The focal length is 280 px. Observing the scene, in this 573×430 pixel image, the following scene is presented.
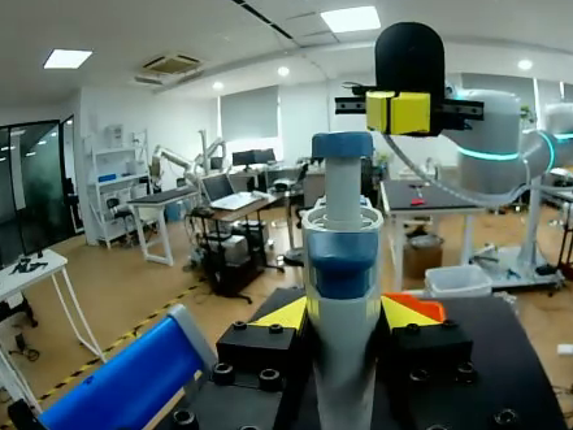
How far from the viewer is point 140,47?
2.640 m

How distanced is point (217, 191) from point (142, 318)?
128.0cm

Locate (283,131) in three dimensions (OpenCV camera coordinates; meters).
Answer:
(-0.087, -1.725, 5.602)

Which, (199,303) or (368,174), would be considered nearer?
(199,303)

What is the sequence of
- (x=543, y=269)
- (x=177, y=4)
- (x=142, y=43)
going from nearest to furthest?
1. (x=543, y=269)
2. (x=177, y=4)
3. (x=142, y=43)

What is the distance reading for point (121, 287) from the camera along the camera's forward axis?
2.479 m

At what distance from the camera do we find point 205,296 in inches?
90.32

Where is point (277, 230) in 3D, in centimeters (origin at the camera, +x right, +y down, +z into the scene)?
(-12.8, 21.8, 385.3)

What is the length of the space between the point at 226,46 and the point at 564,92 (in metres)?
6.377

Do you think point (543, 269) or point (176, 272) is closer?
point (543, 269)

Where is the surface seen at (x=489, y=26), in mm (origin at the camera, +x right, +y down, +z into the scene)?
(2258, -2229, 1998)

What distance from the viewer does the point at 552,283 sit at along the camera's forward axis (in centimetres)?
144.2

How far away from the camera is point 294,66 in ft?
13.647

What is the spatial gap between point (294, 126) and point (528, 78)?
5.026 meters

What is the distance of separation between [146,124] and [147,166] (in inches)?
32.93

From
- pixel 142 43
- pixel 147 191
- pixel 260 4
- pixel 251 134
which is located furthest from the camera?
pixel 251 134

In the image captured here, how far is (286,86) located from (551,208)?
18.941 ft

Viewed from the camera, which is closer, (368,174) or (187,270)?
(187,270)

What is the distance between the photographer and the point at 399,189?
225.8 centimetres

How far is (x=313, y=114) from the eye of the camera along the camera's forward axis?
17.280ft

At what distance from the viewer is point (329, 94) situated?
5.033 meters

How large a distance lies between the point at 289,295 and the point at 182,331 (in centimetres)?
55.0

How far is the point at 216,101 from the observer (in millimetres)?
6218
